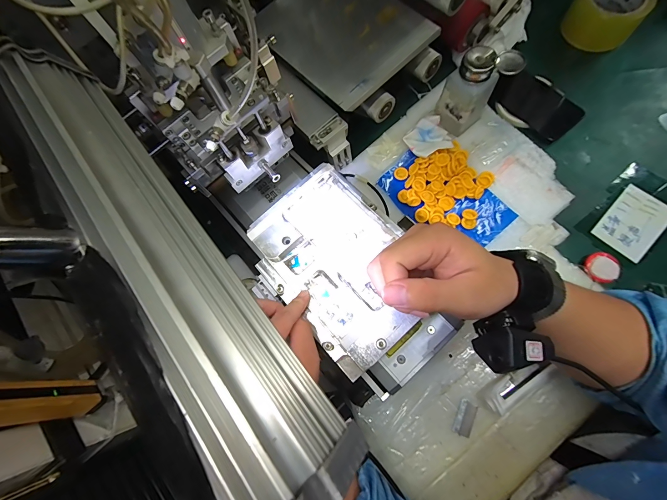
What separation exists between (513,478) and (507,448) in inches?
1.21

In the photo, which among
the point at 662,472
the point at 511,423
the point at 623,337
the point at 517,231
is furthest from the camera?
the point at 517,231

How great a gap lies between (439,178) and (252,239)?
27.7 centimetres

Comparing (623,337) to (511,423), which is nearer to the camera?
(623,337)

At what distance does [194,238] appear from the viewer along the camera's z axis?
0.12m

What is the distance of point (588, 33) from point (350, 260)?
21.47 inches

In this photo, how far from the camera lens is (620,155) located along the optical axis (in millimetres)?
446

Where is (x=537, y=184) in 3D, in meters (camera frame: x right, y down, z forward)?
(0.287, -0.093, 0.430)

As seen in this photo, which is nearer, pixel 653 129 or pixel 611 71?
pixel 653 129

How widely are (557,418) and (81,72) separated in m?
0.52

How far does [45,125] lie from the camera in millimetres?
111

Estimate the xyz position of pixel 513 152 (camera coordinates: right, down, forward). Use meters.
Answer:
(0.264, -0.143, 0.445)

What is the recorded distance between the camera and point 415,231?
0.23 metres

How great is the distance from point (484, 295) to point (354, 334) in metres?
0.12

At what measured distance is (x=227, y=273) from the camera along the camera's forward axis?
0.379 ft

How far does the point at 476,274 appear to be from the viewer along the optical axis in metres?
0.21

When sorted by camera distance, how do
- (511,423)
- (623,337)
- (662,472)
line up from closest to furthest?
(662,472)
(623,337)
(511,423)

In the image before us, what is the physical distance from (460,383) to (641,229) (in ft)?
1.07

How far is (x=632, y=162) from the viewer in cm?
44.3

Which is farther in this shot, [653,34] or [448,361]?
[653,34]

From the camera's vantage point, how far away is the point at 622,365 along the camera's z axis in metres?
0.28

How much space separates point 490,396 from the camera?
0.35 meters

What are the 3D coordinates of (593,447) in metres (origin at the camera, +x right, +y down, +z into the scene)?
(0.314, 0.239, 0.368)
